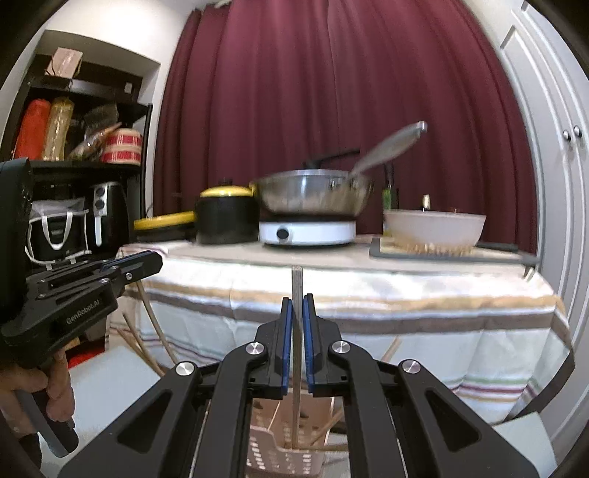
Operator: closer one? the spot at pixel 348,112 / the spot at pixel 193,278
Robot: spot at pixel 193,278
Operator: Report the point-to-point distance between the spot at pixel 150,120 and the spot at pixel 355,274. Answer in centimeters. Number only.
Robot: 125.6
Operator: Tell me whether the spot at pixel 150,120 is closer to the camera than the spot at pixel 355,274.
Robot: no
Operator: Tell me how far into the scene the spot at pixel 116,181 sits, measured from the camera. Answer in centimeters. Number only.
Robot: 77.6
Operator: does the spot at pixel 143,191 sit further than 50 cm away from the lens
Robot: yes
